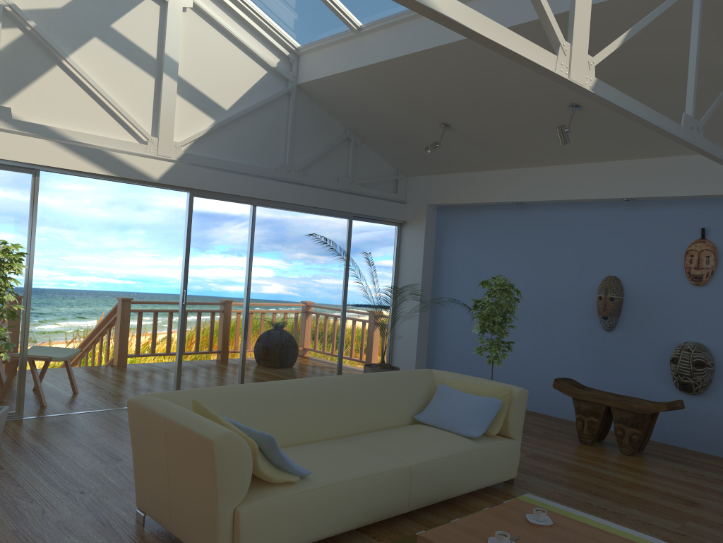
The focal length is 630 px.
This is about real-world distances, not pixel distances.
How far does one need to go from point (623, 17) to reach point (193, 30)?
372cm

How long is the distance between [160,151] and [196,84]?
77 centimetres

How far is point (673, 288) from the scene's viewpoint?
18.5 feet

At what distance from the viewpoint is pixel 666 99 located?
15.9 ft

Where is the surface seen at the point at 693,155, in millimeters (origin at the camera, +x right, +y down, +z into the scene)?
(2857, -993, 5385)

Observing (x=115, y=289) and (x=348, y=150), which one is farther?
(x=115, y=289)

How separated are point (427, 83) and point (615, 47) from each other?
2.91 metres

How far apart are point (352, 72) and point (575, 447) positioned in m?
3.94

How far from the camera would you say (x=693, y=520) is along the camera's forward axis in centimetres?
379

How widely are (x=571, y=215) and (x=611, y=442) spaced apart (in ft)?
7.40

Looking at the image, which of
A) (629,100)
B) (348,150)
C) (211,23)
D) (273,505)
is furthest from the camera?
(348,150)

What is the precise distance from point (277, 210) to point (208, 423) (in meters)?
3.99

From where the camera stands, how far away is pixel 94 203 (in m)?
11.5

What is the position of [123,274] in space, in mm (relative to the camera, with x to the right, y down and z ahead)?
(-4482, 60, 11811)

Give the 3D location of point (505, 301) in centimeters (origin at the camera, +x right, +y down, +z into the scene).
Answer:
(126, 26, 551)

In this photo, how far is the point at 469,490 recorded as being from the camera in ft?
12.4

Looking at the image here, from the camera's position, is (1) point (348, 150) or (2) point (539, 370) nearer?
(2) point (539, 370)

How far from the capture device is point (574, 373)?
20.7 ft

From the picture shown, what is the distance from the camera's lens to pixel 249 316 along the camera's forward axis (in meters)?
6.35

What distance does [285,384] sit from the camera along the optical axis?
149 inches

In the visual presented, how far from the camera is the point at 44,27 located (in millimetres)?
4934

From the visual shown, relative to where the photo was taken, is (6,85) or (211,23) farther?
(211,23)

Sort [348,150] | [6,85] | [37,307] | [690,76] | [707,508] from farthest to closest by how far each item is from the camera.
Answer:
[37,307] → [348,150] → [6,85] → [707,508] → [690,76]
